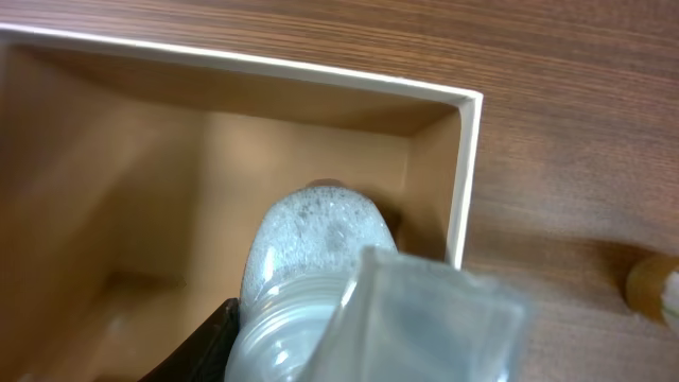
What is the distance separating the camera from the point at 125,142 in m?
0.220

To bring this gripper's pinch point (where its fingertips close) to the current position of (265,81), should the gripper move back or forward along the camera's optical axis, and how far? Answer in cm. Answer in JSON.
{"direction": "forward", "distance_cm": 4.3}

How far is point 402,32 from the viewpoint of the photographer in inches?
8.90

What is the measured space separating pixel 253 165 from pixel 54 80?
107 millimetres

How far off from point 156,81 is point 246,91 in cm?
4.4

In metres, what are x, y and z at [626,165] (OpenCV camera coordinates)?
(0.195, -0.017, 0.229)

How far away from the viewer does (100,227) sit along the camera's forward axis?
0.211m

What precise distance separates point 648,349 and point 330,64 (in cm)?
28.6

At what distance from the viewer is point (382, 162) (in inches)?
8.87

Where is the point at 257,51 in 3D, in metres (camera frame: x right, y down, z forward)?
(-0.052, -0.091, 0.225)

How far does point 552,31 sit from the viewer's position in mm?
228

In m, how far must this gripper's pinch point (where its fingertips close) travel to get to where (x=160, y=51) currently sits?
0.108

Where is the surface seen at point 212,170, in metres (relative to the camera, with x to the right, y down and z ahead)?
(-0.080, -0.013, 0.223)

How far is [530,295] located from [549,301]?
1.2 centimetres

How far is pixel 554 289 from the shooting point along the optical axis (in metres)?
0.228

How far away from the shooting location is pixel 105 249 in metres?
0.218

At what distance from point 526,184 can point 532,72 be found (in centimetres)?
7.4

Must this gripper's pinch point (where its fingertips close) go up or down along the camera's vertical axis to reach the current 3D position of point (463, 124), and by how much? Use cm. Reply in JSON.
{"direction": "up", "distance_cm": 5.8}

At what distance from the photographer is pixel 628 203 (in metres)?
0.229

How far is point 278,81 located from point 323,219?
0.209 feet

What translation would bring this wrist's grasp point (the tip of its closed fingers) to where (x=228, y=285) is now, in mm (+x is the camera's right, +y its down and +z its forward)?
(-70, 28, 129)

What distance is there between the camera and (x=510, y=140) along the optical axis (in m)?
0.227

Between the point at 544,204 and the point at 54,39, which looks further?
the point at 544,204

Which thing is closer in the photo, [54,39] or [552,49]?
[54,39]

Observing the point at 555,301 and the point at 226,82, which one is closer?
the point at 226,82
